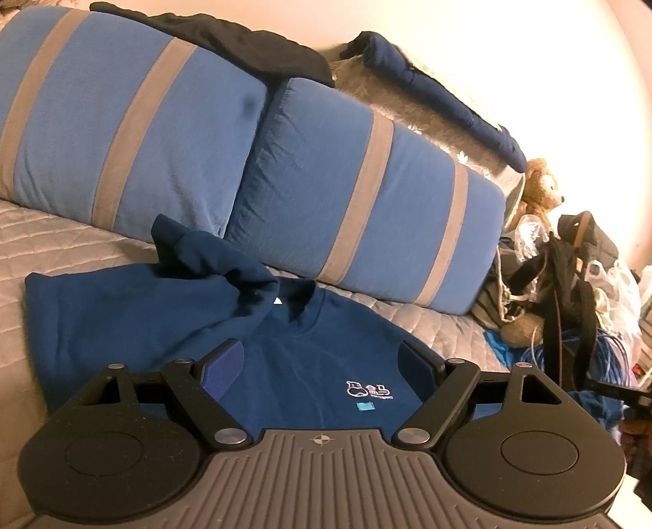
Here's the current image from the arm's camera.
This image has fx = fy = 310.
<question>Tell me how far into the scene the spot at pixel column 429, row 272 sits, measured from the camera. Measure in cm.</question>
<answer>54.1</answer>
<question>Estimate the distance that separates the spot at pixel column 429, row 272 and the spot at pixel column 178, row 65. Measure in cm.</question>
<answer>52.8</answer>
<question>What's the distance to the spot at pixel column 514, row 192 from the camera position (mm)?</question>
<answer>716</answer>
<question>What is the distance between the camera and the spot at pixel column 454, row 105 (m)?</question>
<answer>0.516</answer>
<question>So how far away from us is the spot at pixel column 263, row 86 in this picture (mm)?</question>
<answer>416</answer>
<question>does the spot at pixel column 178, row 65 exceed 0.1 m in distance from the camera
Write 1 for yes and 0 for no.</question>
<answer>1</answer>
